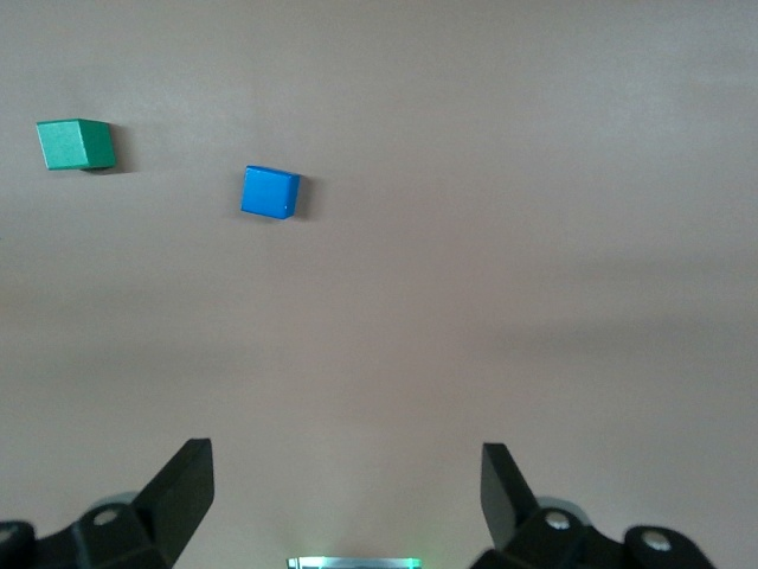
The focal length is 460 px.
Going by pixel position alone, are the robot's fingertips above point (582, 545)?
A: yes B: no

A: yes

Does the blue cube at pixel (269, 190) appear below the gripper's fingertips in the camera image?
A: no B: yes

A: no

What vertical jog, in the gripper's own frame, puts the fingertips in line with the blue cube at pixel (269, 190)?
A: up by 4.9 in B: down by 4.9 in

A: up by 4.9 in

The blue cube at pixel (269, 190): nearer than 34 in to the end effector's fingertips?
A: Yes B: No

A: Yes

